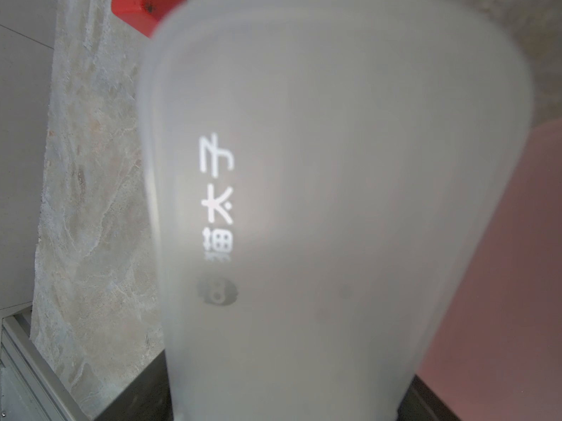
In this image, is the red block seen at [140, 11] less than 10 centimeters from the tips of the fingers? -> Nope
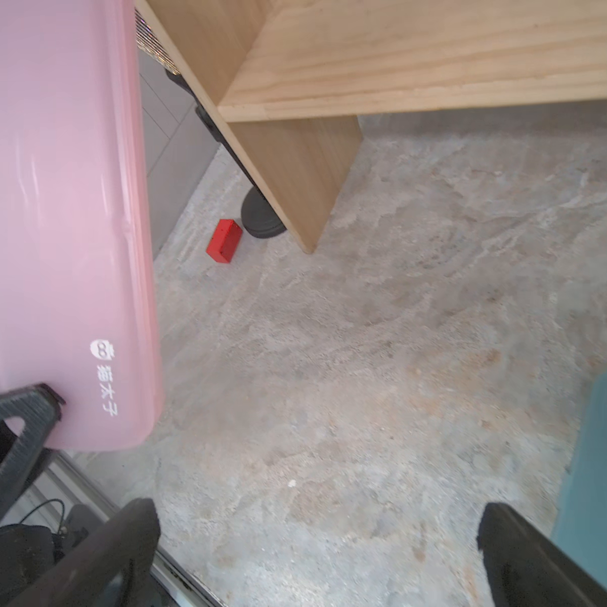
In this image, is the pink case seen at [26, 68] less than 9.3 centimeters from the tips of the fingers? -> Nope
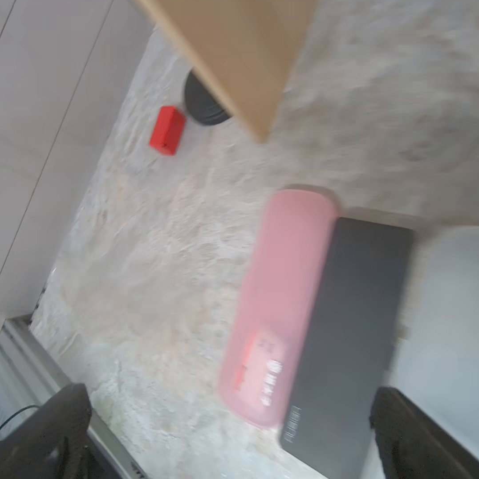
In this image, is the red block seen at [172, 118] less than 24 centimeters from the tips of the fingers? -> Nope
